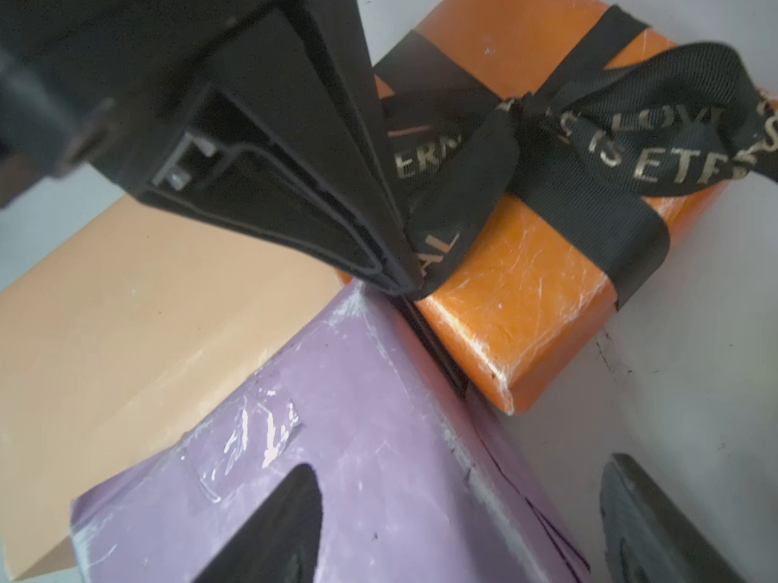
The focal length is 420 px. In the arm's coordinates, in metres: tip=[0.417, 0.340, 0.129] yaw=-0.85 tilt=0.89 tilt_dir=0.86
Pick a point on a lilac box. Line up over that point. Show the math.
Lilac box: pixel (387, 470)
Where the gripper would land: (445, 467)
Offset right in the image ≈ -0.019 m
Offset up in the image ≈ -0.001 m
Image right, in the arm's axes = (cos(yaw), sin(yaw)) = (cos(-0.85), sin(-0.85)) = (0.660, -0.751)
Image up, in the arm's axes = (-sin(yaw), cos(yaw)) = (0.751, 0.660)
Move = offset right * image right + offset up * image up = -0.019 * (0.660, -0.751) + (-0.001) * (0.751, 0.660) = (-0.013, 0.014) m
Target = tip + move = (0.417, 0.340) + (-0.013, 0.014) = (0.404, 0.354) m
Distance to move = sqrt((-0.013)^2 + 0.014^2) = 0.019 m
Lined up already (within 0.02 m)? 0.019 < 0.02, so yes
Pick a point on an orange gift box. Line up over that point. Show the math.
Orange gift box: pixel (517, 306)
Where the gripper would land: (445, 467)
Offset right in the image ≈ 0.025 m
Offset up in the image ≈ 0.046 m
Image right, in the arm's axes = (cos(yaw), sin(yaw)) = (cos(-0.85), sin(-0.85)) = (0.660, -0.751)
Image up, in the arm's axes = (-sin(yaw), cos(yaw)) = (0.751, 0.660)
Move = offset right * image right + offset up * image up = 0.025 * (0.660, -0.751) + 0.046 * (0.751, 0.660) = (0.051, 0.012) m
Target = tip + move = (0.417, 0.340) + (0.051, 0.012) = (0.468, 0.352) m
Distance to move = sqrt(0.051^2 + 0.012^2) = 0.052 m
Lined up already (within 0.02 m)? 0.052 >= 0.02, so no
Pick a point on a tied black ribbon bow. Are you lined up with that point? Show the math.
Tied black ribbon bow: pixel (615, 136)
Where the gripper would land: (445, 467)
Offset right in the image ≈ 0.061 m
Offset up in the image ≈ 0.097 m
Image right, in the arm's axes = (cos(yaw), sin(yaw)) = (cos(-0.85), sin(-0.85)) = (0.660, -0.751)
Image up, in the arm's axes = (-sin(yaw), cos(yaw)) = (0.751, 0.660)
Move = offset right * image right + offset up * image up = 0.061 * (0.660, -0.751) + 0.097 * (0.751, 0.660) = (0.113, 0.018) m
Target = tip + move = (0.417, 0.340) + (0.113, 0.018) = (0.530, 0.358) m
Distance to move = sqrt(0.113^2 + 0.018^2) = 0.114 m
Lined up (within 0.02 m)? 0.114 >= 0.02, so no
